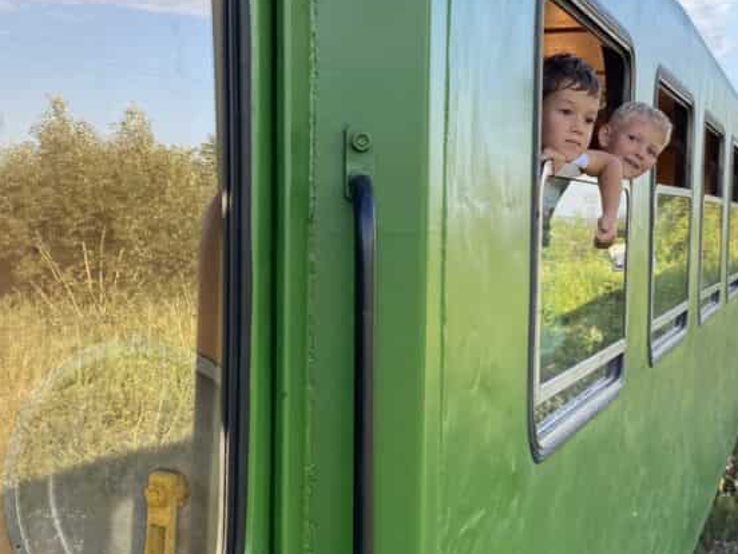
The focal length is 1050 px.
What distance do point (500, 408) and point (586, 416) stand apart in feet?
2.75

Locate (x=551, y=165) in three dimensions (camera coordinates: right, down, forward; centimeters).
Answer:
(46, -28, 264)

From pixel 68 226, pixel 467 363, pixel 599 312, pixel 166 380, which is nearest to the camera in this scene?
pixel 68 226

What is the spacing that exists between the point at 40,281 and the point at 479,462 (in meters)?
1.01

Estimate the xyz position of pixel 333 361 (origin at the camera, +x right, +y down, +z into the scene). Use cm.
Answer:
(-5, 13, 155)

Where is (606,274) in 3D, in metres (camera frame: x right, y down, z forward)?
(0.73, -0.01, 3.24)

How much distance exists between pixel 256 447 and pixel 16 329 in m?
0.49

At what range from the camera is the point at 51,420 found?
44.9 inches

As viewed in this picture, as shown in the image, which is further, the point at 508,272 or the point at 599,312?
the point at 599,312

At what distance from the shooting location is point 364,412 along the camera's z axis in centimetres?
150

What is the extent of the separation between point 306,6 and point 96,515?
30.5 inches

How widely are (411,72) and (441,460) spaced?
0.61m

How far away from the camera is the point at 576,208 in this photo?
2.93 meters

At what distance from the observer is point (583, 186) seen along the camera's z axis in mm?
2986

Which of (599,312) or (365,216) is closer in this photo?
(365,216)

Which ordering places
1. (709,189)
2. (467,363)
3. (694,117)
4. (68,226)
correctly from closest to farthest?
(68,226)
(467,363)
(694,117)
(709,189)

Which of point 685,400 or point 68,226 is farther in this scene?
point 685,400

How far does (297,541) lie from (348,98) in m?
0.66

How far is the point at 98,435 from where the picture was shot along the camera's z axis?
123cm

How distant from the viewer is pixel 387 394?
160 centimetres

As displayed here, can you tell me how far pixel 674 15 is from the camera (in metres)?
4.45

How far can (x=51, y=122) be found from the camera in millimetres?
1103

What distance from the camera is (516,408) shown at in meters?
2.16
